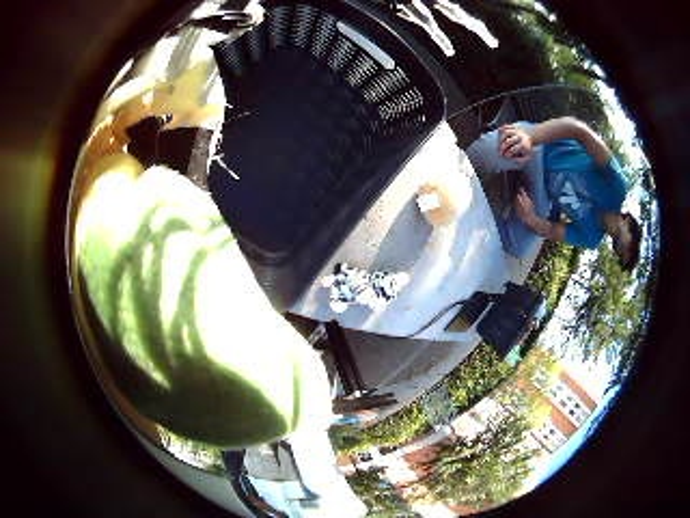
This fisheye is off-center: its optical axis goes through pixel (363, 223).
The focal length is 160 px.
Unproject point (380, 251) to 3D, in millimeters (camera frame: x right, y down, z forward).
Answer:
(45, 27, 367)

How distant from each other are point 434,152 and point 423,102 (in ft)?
0.614

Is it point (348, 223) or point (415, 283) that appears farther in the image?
point (415, 283)

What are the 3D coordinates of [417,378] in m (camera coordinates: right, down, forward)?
(1.020, 2.491, 2.247)

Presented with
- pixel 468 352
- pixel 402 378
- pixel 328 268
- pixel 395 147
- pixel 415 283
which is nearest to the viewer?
pixel 395 147

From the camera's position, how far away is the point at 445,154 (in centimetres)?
34.8

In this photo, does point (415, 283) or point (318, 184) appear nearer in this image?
point (318, 184)

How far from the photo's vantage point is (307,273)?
0.188 m

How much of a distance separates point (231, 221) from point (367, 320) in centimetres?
42.1

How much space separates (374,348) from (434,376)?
2.800m

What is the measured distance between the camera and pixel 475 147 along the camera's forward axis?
0.485 meters

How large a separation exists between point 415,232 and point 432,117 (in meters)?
0.261

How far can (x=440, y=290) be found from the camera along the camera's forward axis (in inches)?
20.64

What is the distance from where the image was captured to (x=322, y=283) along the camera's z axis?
1.123ft

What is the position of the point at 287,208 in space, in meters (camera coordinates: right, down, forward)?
(-0.125, -0.054, 0.262)

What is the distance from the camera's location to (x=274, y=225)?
0.263 metres

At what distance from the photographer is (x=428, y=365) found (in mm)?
2135

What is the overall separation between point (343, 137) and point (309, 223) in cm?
16.4

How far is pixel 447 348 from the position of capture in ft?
7.100

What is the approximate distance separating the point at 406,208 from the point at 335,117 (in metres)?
0.233

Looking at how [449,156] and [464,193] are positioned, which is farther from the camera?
[449,156]

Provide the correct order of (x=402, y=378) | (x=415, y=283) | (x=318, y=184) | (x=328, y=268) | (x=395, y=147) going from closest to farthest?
(x=395, y=147) < (x=318, y=184) < (x=328, y=268) < (x=415, y=283) < (x=402, y=378)

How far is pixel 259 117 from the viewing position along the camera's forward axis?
0.191 metres
